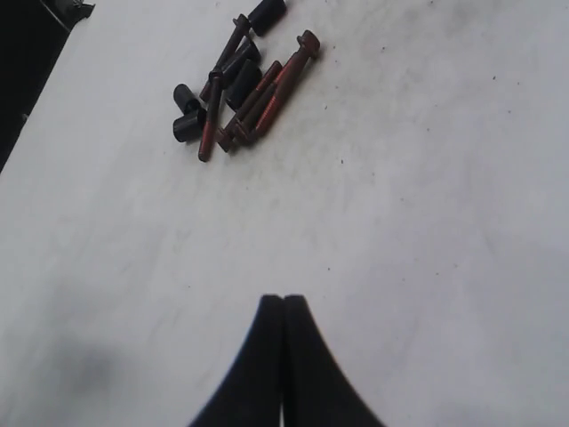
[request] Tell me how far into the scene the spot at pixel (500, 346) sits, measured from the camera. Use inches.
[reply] 7 in
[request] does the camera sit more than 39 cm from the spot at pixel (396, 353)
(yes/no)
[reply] no
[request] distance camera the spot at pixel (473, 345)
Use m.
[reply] 0.17 m
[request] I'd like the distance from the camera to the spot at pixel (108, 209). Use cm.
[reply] 38 cm
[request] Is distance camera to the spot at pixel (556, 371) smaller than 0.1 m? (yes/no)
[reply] no
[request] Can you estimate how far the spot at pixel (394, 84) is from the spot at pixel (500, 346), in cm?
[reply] 16 cm
